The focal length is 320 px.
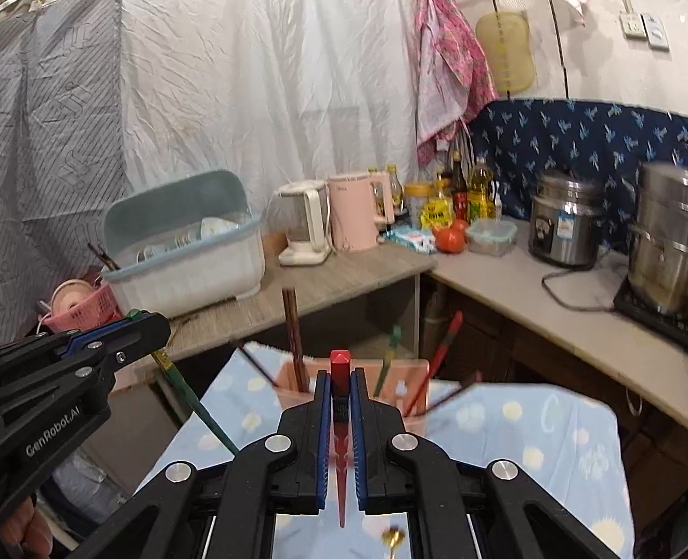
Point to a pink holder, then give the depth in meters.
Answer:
(415, 373), 0.380 meters

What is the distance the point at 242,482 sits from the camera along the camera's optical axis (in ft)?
0.189

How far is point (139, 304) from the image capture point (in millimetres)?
627

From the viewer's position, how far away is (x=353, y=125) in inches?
41.43

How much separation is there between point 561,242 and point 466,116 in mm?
722

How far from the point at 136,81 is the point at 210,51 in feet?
0.747

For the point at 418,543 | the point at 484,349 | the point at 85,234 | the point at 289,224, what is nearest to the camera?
the point at 418,543

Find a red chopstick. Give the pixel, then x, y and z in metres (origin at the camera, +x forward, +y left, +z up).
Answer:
(341, 410), at (0.118, 0.001, -0.050)

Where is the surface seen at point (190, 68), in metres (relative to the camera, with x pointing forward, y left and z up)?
(0.696, 0.432, 0.610)

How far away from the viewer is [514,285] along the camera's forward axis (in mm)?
753

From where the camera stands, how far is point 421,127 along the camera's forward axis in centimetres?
114.6

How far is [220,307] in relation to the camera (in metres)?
0.752

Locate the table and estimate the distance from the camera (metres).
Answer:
[522,446], 0.368 metres

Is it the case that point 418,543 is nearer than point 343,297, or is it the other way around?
point 418,543

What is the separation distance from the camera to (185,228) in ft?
2.732

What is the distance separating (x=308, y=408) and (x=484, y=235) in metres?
0.938

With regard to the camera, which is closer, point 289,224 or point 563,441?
point 563,441

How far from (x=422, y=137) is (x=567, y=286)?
0.782m

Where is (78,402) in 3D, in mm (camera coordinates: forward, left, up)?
(73, 87, -38)

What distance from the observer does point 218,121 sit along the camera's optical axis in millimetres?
808
